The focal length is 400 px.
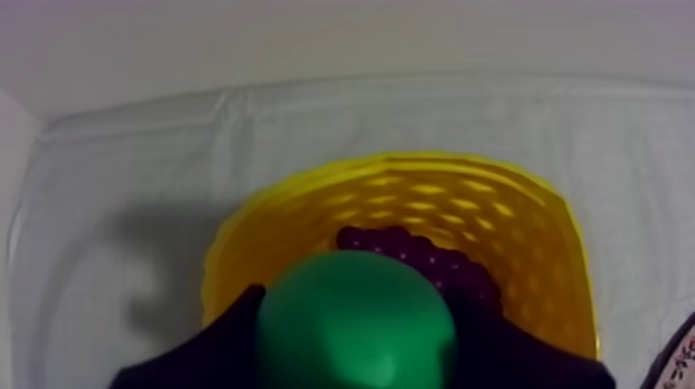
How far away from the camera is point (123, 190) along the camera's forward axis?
330mm

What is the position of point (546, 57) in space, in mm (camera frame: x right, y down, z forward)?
(173, -122, 301)

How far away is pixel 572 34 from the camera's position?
269 millimetres

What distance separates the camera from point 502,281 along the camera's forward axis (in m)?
0.246

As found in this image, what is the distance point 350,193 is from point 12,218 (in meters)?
0.377

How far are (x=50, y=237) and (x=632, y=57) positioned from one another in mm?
591

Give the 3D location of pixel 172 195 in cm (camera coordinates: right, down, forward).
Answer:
(-15.2, -0.3, 32.5)

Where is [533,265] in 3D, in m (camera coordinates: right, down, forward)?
(0.113, 0.041, 0.223)

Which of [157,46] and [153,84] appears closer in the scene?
[157,46]

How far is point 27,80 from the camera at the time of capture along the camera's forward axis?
27.8cm

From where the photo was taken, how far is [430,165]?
8.52 inches

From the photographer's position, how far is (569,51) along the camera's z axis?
290mm

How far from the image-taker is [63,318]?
29.5 cm

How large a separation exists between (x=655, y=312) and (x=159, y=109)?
0.494 m

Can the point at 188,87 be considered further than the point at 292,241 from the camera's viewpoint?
Yes

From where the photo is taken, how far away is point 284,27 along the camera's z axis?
273 mm

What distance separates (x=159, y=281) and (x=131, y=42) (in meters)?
0.196

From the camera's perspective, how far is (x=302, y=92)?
0.343 meters

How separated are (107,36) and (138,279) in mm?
202

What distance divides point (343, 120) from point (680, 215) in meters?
0.333
